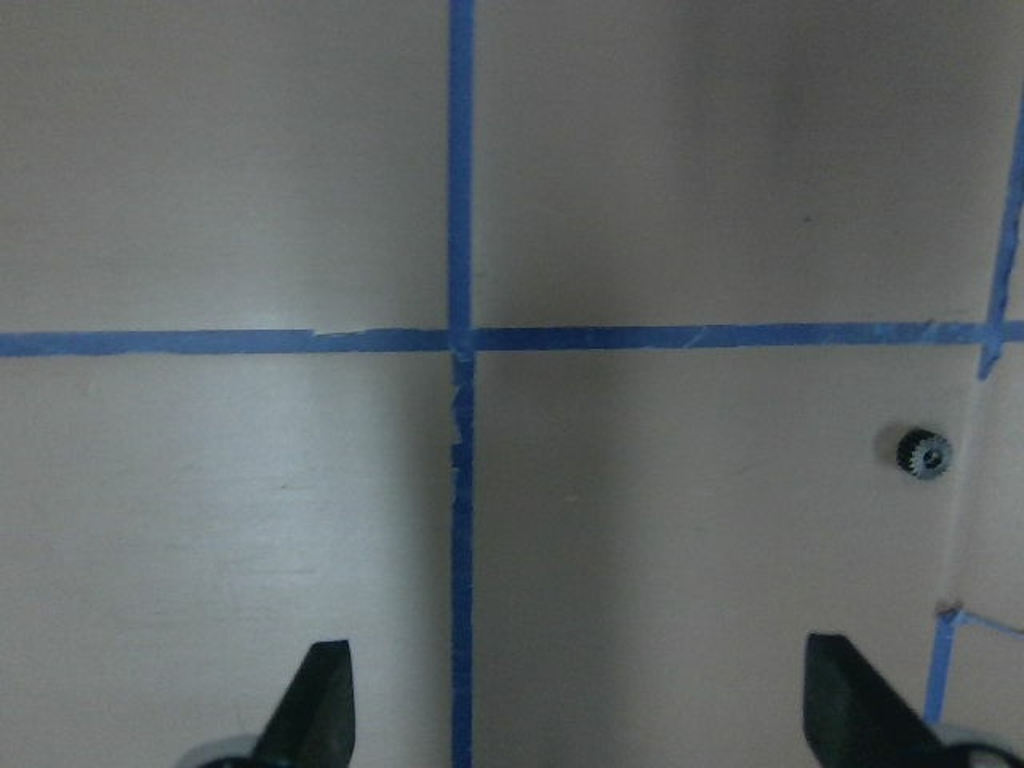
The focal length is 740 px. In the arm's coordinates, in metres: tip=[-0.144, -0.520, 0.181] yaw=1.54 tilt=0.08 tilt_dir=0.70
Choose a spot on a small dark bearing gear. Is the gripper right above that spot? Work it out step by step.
Small dark bearing gear: at (925, 452)
Spot straight below the gripper: (524, 446)
Gap right in the picture ~ 0.186 m
Gap up in the picture ~ -0.010 m
Picture right, in the arm's axes = (cos(yaw), sin(yaw)) = (cos(1.54), sin(1.54)) = (0.031, 1.000)
Picture up, in the arm's axes = (-sin(yaw), cos(yaw)) = (-1.000, 0.031)
Move = gap right * picture right + gap up * picture up = 0.186 * (0.031, 1.000) + (-0.010) * (-1.000, 0.031) = (0.016, 0.186) m
New position = tip + move = (-0.144, -0.520) + (0.016, 0.186) = (-0.128, -0.334) m
Length of the move = sqrt(0.016**2 + 0.186**2) = 0.187 m
Lined up (within 0.02 m)? 0.187 >= 0.02, so no
